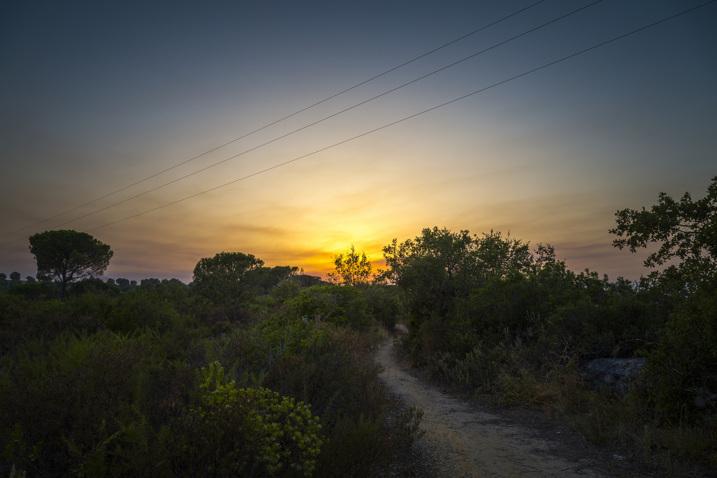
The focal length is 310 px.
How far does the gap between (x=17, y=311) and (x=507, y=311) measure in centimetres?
1523

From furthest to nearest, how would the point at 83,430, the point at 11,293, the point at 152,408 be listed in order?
the point at 11,293 > the point at 152,408 > the point at 83,430

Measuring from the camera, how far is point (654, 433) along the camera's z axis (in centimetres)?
504

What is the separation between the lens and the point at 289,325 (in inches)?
291

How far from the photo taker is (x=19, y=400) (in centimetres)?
277

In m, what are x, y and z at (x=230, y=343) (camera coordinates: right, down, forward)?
(-2.52, 2.07, 6.18)

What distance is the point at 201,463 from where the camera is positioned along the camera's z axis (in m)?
2.74

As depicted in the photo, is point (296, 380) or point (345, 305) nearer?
point (296, 380)

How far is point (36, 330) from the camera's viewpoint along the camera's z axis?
8.93 metres

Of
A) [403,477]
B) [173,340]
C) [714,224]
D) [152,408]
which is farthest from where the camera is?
[173,340]

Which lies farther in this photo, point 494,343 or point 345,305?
point 345,305

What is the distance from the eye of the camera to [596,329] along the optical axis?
8.01 m

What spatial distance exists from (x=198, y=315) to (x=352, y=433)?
50.9 ft

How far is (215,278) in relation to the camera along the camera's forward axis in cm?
2986

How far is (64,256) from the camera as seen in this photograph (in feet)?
115

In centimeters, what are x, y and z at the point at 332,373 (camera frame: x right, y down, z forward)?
(-46, 238, 552)

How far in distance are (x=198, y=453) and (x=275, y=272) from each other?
178 ft

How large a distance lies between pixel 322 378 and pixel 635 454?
16.2 feet

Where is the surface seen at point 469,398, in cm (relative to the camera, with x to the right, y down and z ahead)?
(304, 437, 855)

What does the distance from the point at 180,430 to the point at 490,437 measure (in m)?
5.63

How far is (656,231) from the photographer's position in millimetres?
6395

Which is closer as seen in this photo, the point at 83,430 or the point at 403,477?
the point at 83,430

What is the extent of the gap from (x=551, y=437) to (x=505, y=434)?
79 cm
